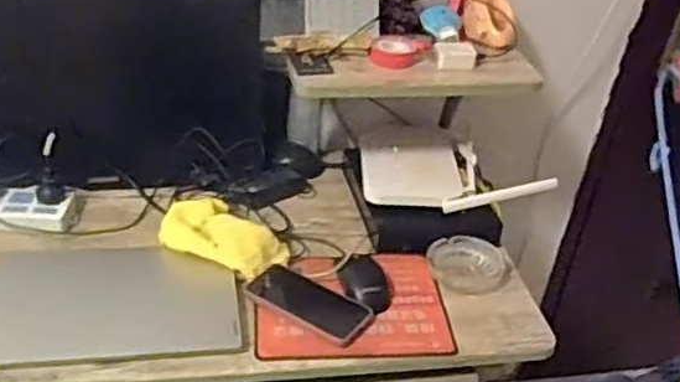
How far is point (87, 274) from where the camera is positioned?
40.04 inches

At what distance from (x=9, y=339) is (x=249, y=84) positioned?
49.2cm

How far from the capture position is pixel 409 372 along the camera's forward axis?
3.047 feet

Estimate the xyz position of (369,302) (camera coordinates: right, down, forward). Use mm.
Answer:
(39, 147, 1011)

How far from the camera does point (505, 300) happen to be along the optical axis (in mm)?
1032

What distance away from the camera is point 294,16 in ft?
3.645

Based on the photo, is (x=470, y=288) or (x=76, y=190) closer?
(x=470, y=288)

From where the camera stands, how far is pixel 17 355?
0.952 m

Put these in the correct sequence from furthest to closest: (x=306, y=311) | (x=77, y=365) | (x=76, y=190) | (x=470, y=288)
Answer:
(x=306, y=311) > (x=76, y=190) > (x=470, y=288) > (x=77, y=365)

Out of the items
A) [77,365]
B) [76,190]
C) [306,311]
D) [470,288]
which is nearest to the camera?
[77,365]

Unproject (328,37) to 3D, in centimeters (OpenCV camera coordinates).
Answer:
(-1.6, -21.3, 110.4)

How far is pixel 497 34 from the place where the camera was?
1.121 meters

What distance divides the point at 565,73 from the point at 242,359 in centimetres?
77.6

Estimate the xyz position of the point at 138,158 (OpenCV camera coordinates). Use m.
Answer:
(-0.301, -0.047, 1.161)

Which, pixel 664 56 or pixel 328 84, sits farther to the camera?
pixel 664 56

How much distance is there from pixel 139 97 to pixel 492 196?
53.1 cm

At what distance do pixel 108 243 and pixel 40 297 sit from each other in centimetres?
12.3

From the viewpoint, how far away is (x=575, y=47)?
132.0cm

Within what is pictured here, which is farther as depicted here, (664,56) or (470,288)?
(664,56)

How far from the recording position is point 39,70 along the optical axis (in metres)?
1.099

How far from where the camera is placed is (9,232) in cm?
104.2

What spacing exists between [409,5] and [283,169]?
31.5 cm

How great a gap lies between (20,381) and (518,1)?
958 millimetres
